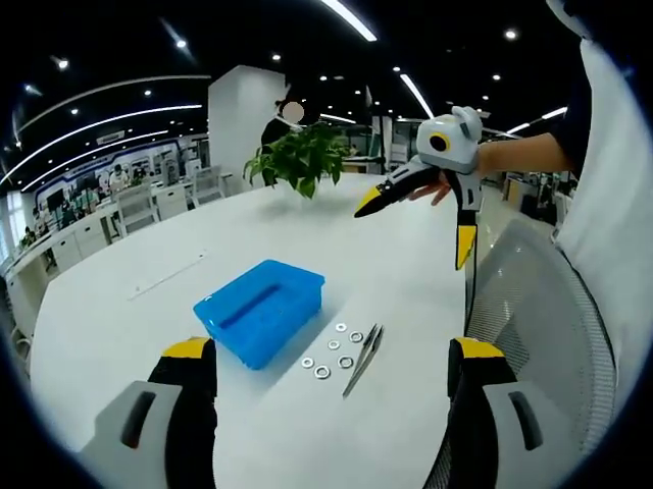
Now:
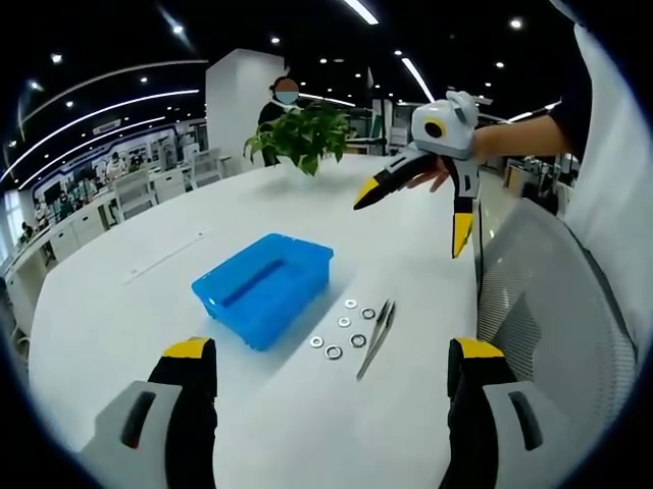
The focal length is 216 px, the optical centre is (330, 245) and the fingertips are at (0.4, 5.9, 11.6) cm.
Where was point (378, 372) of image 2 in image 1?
[365, 390]
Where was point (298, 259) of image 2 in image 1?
[292, 284]
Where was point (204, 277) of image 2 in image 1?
[205, 300]
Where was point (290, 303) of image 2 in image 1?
[284, 325]
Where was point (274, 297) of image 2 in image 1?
[270, 321]
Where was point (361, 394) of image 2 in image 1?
[350, 410]
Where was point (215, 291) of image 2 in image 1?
[215, 314]
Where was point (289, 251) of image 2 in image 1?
[284, 276]
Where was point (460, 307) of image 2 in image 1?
[449, 328]
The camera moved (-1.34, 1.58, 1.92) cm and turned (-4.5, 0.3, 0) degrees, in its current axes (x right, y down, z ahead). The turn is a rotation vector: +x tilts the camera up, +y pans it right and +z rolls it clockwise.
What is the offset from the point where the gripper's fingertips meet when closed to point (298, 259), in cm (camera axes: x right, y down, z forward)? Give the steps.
Match in image 1: (292, 284)
Lens distortion: small
Without the rotation = (292, 284) rotated by (4.5, -0.3, 0) degrees = (291, 267)
Parallax in y = 267 − 259 = 8 px, too small to triangulate
Estimated depth ≈ 34.0 cm
Right of the camera = (x − centre x) × depth / focal length = (298 − 330) × 34.0 / 216 = -5.0 cm
Down from the camera = (y − centre y) × depth / focal length = (259 − 245) × 34.0 / 216 = 2.2 cm
From the fingertips = (right, down, depth) − fingertips = (-5.0, 2.2, 34.0) − (0.4, 5.9, 11.6) = (-5.4, -3.7, 22.4) cm
Between the fingers? no
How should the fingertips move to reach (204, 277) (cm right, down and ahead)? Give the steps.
Match in image 1: (205, 300)
Lens distortion: too large to triangulate
Estimated depth ≈ 24.5 cm
Right of the camera ≈ -16.5 cm
Down from the camera ≈ 4.2 cm
From the fingertips = (right, down, depth) − fingertips = (-16.5, 4.2, 24.5) − (0.4, 5.9, 11.6) = (-16.9, -1.7, 12.9) cm
Between the fingers? no
